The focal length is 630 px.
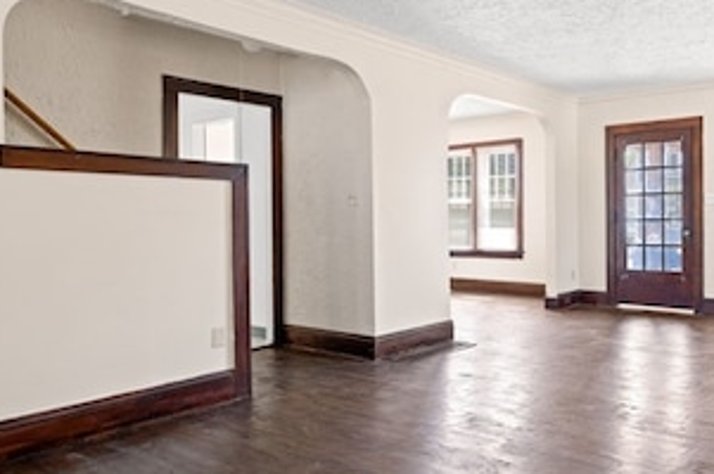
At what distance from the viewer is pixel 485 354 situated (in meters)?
5.28

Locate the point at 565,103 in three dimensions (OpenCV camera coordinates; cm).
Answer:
(266, -170, 758)

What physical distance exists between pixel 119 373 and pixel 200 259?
0.77m

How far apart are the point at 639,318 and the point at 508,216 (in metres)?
2.97

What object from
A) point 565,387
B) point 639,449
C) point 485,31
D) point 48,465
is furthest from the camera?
point 485,31

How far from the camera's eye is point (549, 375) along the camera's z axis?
4401 mm

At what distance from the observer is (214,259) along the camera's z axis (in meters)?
4.33

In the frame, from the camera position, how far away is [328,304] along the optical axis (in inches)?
228

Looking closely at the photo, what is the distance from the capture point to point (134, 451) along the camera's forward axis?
3.55m

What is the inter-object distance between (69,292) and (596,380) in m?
3.20

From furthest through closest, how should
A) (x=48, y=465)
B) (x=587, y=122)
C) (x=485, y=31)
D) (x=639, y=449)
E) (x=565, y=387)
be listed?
(x=587, y=122)
(x=485, y=31)
(x=565, y=387)
(x=48, y=465)
(x=639, y=449)

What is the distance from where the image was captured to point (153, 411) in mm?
4018

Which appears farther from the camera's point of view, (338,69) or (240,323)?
(338,69)

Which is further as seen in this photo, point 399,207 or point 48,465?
point 399,207

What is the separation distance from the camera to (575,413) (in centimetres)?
352

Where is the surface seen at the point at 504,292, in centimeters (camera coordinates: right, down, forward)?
(220, 82, 906)

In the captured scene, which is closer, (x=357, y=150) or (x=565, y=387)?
(x=565, y=387)

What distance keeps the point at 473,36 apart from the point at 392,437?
3369 mm

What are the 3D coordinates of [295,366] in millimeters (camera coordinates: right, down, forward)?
(-414, 1018, 5284)

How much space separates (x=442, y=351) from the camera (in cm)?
545

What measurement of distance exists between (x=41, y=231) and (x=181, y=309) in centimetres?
87

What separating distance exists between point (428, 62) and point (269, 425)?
11.4ft

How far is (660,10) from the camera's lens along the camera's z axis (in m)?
4.20
